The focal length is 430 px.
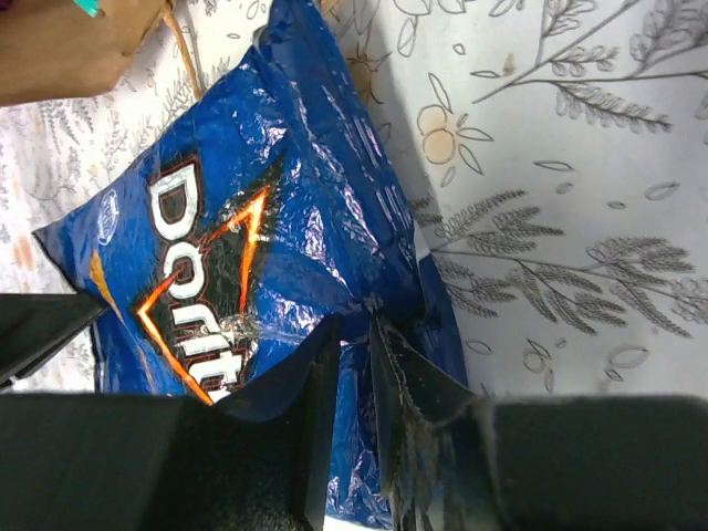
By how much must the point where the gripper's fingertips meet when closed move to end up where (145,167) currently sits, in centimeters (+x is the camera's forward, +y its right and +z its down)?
(4.0, -9.3, -6.4)

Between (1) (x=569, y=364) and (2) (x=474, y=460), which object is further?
(1) (x=569, y=364)

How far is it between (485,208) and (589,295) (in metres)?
0.036

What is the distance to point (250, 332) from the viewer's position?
0.164 metres

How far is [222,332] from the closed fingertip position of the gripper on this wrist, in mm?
58

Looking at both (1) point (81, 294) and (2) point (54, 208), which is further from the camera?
(2) point (54, 208)

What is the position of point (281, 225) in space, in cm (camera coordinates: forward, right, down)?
(14.8, -2.6, -1.6)

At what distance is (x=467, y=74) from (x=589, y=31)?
0.030 m

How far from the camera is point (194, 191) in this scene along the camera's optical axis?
170 millimetres

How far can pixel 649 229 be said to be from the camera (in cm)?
9.8

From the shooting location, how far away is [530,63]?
0.353ft

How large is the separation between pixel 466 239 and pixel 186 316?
0.121m

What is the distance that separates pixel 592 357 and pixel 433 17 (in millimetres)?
103

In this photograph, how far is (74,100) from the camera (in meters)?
0.291

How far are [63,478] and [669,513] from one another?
0.136 feet

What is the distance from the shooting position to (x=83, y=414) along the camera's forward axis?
33 mm

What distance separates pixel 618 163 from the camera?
10.0 centimetres

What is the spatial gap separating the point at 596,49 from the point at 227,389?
0.547 feet

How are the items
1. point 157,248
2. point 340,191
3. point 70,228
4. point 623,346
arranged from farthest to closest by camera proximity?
1. point 70,228
2. point 157,248
3. point 340,191
4. point 623,346

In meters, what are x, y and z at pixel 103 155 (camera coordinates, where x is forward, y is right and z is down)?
(0.278, -0.165, -0.075)

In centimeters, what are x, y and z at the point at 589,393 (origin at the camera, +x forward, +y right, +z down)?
(11.4, 6.2, 3.3)

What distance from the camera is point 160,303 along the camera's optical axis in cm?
19.0

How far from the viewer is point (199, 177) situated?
0.167 metres

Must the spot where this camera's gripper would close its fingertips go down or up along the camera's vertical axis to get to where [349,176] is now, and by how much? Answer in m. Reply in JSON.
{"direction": "up", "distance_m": 0.046}

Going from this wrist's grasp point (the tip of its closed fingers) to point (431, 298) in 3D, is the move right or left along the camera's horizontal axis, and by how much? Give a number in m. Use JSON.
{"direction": "right", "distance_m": 0.023}

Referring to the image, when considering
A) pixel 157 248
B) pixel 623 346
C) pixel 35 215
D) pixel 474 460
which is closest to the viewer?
pixel 474 460

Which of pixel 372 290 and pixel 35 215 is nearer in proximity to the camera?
pixel 372 290
